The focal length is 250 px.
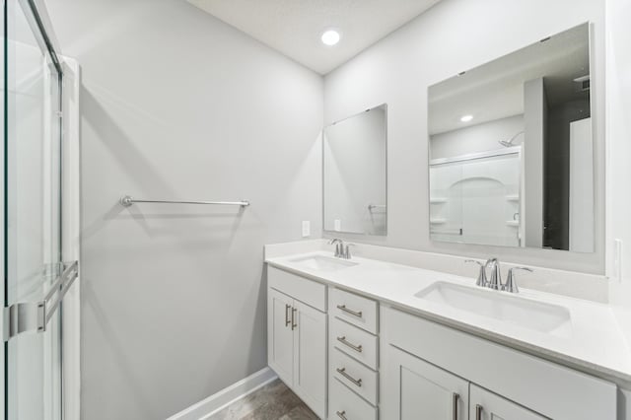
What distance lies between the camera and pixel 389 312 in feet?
3.58

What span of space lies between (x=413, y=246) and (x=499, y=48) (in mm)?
1155

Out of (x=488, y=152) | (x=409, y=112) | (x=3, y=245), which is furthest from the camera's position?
(x=409, y=112)

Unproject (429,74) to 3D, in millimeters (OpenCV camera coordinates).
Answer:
(701, -835, 1562)

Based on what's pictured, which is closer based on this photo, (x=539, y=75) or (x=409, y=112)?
(x=539, y=75)

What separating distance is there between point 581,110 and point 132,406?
255 centimetres

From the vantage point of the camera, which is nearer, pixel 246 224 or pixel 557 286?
pixel 557 286

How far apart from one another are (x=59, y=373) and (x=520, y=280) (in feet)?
6.99

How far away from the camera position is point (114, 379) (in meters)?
1.28

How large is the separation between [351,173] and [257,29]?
121 centimetres

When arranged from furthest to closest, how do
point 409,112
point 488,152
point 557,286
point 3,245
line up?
point 409,112, point 488,152, point 557,286, point 3,245

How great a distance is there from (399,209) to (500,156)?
0.62 m

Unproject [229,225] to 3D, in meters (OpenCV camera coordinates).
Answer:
(-0.57, 0.10, 1.68)

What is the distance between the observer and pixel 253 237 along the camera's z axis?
181cm

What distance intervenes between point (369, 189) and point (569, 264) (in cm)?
115

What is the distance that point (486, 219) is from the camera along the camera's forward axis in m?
1.35

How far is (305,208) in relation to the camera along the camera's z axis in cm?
214

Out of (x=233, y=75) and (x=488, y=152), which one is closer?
(x=488, y=152)

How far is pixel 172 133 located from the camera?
147cm

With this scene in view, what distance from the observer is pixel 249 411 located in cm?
160

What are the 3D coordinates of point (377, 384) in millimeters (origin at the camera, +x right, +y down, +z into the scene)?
(274, 774, 1128)

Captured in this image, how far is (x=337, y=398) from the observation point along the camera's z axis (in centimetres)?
132

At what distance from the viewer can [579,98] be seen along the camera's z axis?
1081 mm
